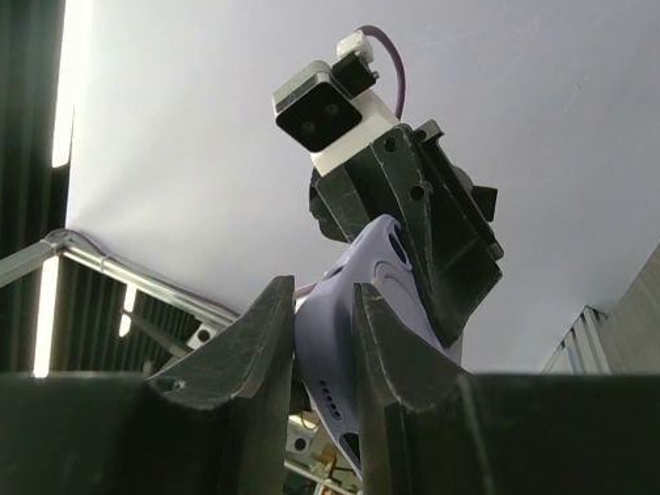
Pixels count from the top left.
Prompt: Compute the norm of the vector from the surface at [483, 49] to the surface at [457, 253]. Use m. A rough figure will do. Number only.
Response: 0.51

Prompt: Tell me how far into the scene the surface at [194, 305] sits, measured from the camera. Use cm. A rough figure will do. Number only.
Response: 98

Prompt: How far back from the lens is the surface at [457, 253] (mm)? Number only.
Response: 274

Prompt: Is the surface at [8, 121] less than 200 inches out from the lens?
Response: Yes

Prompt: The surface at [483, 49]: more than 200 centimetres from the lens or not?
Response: No

